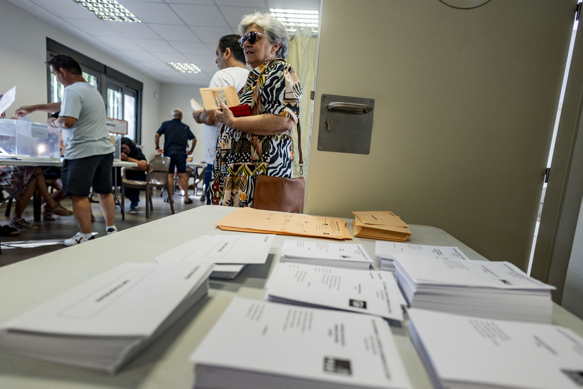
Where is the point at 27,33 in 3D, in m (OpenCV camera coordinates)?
(-3.85, -2.34, 4.85)

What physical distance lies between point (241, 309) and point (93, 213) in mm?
4619

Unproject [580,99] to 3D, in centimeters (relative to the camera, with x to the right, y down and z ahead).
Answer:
(114, -38, 128)

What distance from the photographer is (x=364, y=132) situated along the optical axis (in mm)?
1340

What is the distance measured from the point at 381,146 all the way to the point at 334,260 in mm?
802

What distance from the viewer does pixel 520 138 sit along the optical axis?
1.34 metres

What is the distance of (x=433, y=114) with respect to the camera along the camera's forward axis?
134 centimetres

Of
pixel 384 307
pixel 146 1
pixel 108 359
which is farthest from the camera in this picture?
pixel 146 1

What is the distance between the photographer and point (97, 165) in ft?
8.67

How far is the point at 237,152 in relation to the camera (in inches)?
58.4

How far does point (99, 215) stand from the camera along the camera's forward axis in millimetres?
4190

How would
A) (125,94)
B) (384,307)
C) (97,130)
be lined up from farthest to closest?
1. (125,94)
2. (97,130)
3. (384,307)

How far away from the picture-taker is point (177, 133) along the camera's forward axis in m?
5.30

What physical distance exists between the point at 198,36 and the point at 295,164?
3.25 m

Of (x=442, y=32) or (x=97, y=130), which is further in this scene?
(x=97, y=130)

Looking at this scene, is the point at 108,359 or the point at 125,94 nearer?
the point at 108,359

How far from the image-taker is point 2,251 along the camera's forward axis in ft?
8.43

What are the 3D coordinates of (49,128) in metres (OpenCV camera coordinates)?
(-2.39, -0.65, 3.26)

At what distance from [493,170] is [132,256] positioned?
4.56 ft

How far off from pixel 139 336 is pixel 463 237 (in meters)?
1.41

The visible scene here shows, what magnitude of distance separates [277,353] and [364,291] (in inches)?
9.4

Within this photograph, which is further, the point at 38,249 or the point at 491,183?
the point at 38,249

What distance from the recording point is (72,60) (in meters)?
2.46
